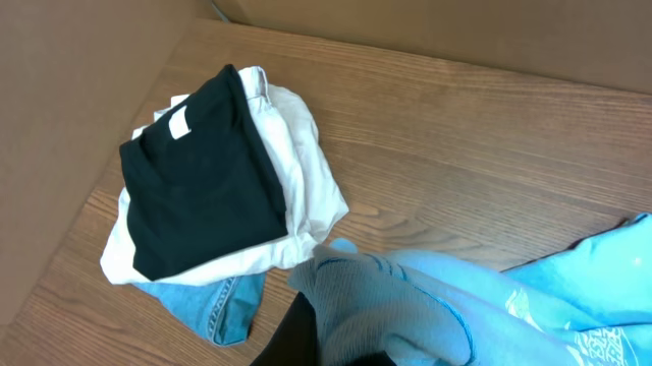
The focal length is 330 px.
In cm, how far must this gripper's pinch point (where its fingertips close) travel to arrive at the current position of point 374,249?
34.3

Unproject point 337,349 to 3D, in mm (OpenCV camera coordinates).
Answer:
(2, 31, 61)

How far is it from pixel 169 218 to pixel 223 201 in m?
0.068

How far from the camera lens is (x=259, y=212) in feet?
1.169

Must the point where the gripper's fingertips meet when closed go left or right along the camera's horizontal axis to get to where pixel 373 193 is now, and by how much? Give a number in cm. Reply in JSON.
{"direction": "right", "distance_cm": 6.4}

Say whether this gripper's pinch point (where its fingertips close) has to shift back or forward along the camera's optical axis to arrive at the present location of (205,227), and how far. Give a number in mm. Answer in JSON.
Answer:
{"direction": "forward", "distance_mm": 271}

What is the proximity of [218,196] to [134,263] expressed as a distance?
4.93 inches

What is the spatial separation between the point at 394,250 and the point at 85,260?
1.570ft

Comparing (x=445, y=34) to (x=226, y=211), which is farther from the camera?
(x=445, y=34)

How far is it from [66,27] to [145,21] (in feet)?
0.421

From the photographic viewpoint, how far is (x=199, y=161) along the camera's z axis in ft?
1.265

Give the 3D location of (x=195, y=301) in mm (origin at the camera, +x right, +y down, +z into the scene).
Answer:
(-168, 150, 420)

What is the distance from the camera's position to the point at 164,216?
14.91 inches

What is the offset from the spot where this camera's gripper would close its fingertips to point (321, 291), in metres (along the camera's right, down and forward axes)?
(0.000, -0.006, -0.010)

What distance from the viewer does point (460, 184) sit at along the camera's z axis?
1.420ft

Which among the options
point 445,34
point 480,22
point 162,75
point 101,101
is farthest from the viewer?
point 162,75

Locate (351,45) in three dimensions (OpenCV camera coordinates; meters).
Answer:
(0.041, -0.229, 0.546)

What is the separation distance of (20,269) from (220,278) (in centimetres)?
34.5

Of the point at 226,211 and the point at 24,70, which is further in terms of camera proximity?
the point at 24,70

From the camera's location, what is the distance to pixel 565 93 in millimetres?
443

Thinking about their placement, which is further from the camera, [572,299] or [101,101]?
[101,101]

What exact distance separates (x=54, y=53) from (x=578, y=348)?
2.354 ft

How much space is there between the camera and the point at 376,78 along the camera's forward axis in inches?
20.24

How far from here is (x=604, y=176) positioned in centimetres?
39.9

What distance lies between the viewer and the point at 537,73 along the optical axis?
458 mm

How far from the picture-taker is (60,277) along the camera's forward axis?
1.694 feet

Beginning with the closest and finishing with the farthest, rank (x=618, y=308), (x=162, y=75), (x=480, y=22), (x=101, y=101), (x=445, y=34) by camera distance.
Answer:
(x=618, y=308) → (x=480, y=22) → (x=445, y=34) → (x=101, y=101) → (x=162, y=75)
